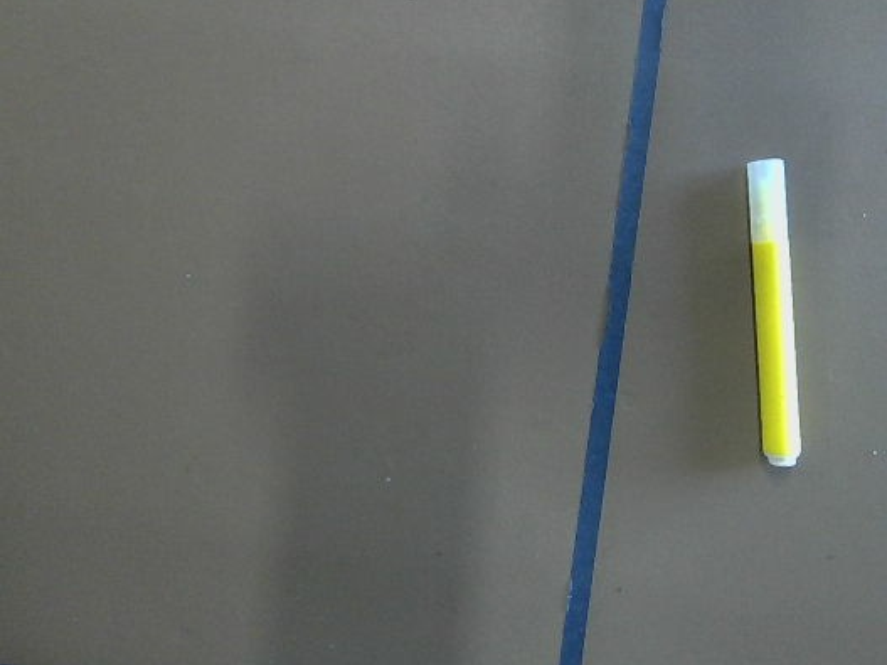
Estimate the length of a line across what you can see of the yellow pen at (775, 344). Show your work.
Real size ≈ 13.2 cm
Opposite edges: (765, 161), (782, 466)
Apparent size = sqrt((782 - 765)^2 + (466 - 161)^2) = 305 px
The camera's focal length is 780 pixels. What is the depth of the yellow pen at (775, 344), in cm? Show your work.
Distance = focal length * real size / apparent size = 780 * 13.2 / 305 = 33.8 cm
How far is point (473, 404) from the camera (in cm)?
35.3
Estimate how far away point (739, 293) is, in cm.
34.6
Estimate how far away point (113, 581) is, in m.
0.363
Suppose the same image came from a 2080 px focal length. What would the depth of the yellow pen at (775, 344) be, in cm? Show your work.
Distance = focal length * real size / apparent size = 2080 * 13.2 / 305 = 90.0 cm
